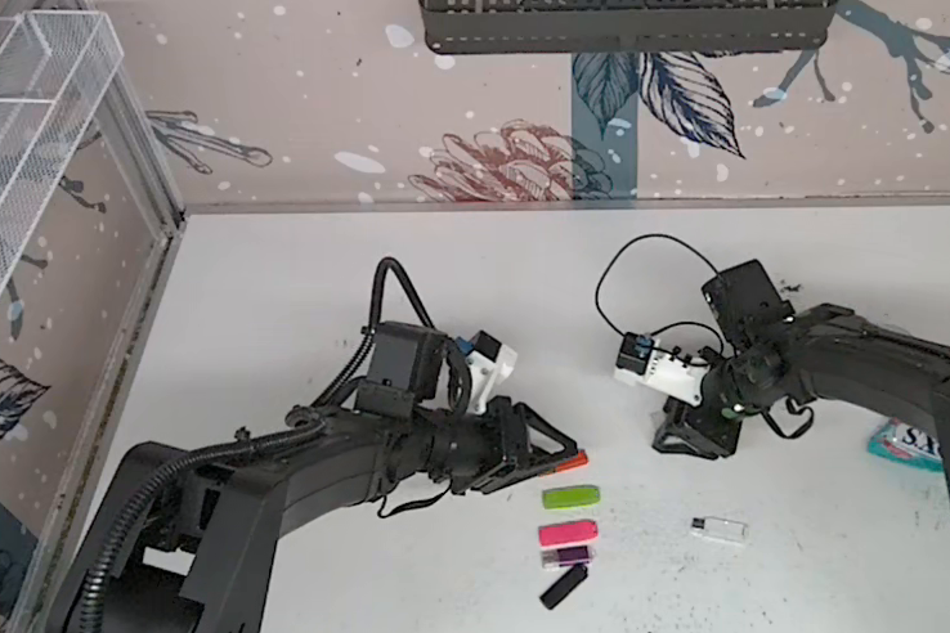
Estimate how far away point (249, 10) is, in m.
1.059
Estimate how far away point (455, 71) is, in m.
1.129
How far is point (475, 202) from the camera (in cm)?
127.6
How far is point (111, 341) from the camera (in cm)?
115.6
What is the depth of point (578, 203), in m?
1.282
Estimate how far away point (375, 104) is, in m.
1.159
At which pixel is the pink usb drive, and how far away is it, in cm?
(550, 534), 93.9 cm
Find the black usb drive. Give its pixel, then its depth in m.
(560, 589), 0.900 m
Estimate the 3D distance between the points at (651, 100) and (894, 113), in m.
0.307
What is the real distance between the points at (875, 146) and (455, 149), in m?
0.548
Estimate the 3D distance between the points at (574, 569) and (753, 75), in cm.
62.0
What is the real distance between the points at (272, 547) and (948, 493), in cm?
42.0
